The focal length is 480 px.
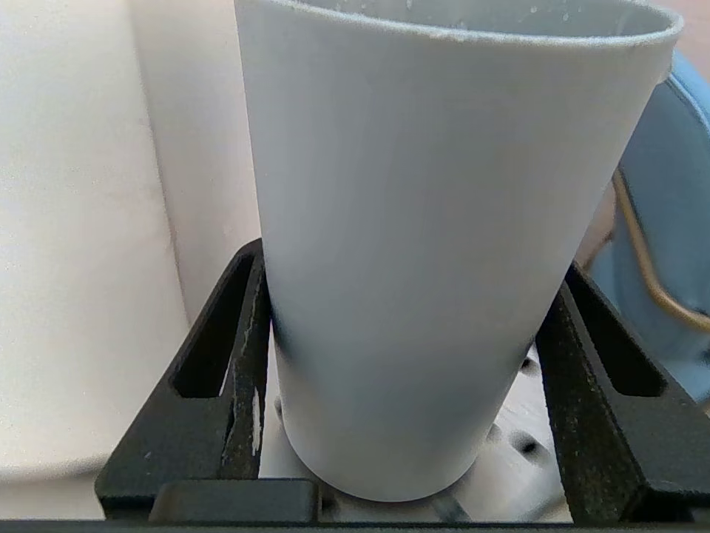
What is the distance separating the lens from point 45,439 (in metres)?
0.165

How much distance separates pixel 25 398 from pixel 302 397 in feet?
0.323

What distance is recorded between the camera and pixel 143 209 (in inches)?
5.22

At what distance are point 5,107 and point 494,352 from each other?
0.387ft

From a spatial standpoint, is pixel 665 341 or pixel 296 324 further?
pixel 665 341

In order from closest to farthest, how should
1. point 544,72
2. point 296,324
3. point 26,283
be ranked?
point 544,72 → point 296,324 → point 26,283

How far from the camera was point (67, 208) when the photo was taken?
0.402ft

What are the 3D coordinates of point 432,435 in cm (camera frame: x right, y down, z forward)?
(1.9, 4.1, 11.7)

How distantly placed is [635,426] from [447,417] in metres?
0.044

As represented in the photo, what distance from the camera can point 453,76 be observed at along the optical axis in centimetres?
6.2

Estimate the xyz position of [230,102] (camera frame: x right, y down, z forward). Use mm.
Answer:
(-37, -48, 141)

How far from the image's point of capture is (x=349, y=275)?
89 millimetres

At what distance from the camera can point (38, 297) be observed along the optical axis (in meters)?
0.133

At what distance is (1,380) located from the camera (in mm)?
148

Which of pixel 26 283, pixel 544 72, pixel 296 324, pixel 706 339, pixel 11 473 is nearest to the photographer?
pixel 544 72

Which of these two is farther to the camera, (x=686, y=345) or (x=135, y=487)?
(x=686, y=345)

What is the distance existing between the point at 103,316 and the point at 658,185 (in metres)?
0.711

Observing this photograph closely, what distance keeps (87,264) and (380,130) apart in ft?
0.338

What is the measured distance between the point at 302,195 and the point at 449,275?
2.9 cm

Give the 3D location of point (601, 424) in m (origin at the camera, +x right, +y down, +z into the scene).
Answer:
(0.042, 0.027, 0.082)

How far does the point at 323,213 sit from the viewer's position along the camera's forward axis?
0.083 m

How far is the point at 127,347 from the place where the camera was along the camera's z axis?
0.155 m

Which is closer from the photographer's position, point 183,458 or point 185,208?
point 183,458
